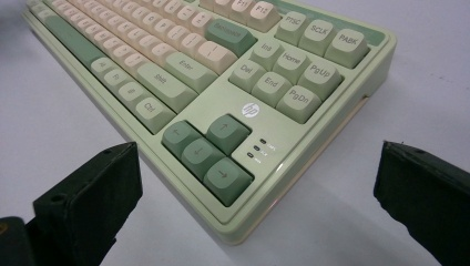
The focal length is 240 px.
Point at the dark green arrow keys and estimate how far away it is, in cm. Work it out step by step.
Location: (208, 152)
Edge pixels: (192, 173), (240, 124)
Apparent size = sqrt((240 - 192)^2 + (173 - 124)^2) = 69 px
True size: about 3.6 cm
Distance from the camera = focal length * true size / apparent size = 240 * 3.6 / 69 = 12.5 cm
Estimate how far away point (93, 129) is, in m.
0.185
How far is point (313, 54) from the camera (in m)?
0.144
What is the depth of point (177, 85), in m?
0.153
